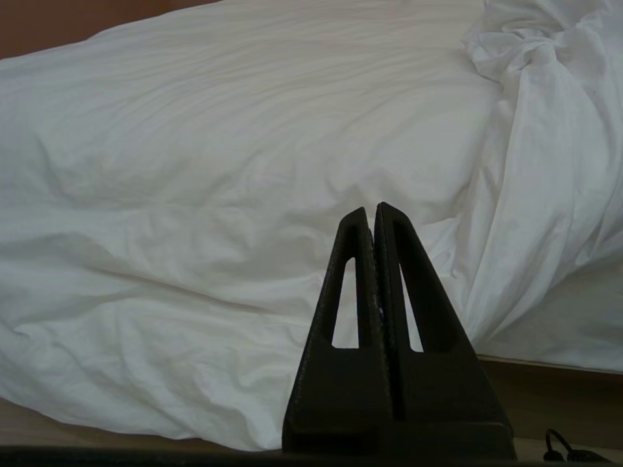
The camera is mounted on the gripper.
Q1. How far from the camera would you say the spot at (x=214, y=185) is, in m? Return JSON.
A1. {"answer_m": 0.501}

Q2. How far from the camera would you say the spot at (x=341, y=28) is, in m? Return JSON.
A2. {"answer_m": 0.976}

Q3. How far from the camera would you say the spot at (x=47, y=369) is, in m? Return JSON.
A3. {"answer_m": 0.551}

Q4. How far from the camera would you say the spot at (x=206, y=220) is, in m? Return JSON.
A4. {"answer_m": 0.504}

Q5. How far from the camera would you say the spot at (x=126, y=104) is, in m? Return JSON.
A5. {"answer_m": 0.595}

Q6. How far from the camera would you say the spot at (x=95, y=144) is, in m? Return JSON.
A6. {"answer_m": 0.542}

